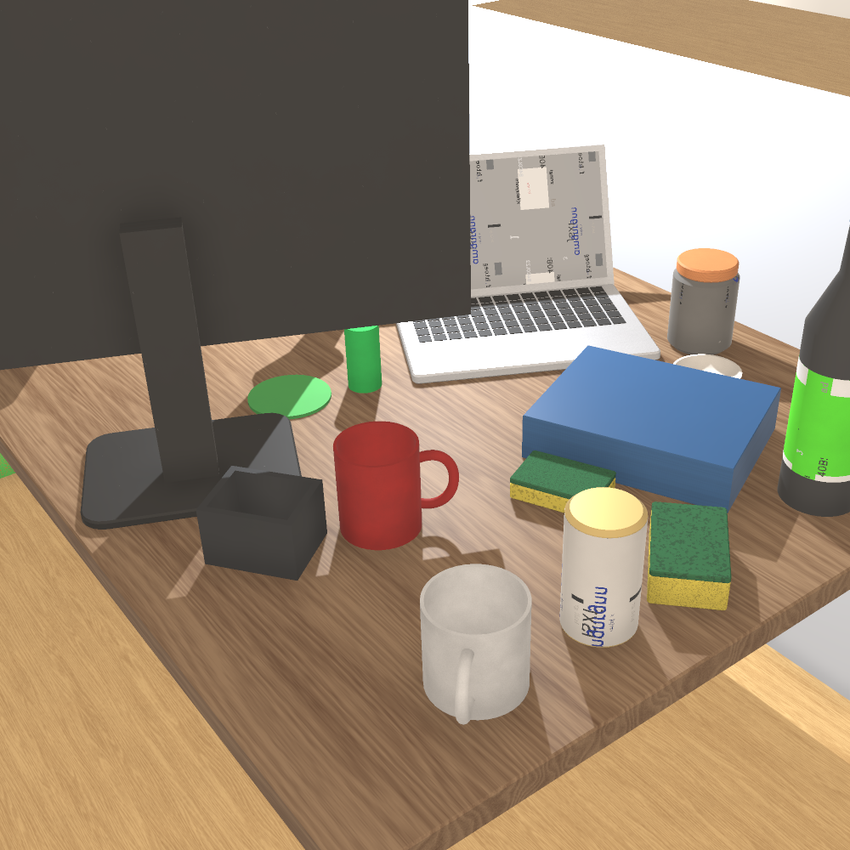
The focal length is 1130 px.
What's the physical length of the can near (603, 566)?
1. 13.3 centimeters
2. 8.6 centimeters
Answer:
1
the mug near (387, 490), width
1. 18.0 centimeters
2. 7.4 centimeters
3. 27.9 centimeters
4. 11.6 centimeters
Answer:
4
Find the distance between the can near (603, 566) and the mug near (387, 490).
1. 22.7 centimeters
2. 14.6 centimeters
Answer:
1
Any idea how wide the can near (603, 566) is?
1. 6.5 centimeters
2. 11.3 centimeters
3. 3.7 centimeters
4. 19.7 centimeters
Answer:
1
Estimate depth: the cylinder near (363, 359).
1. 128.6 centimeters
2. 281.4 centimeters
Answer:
1
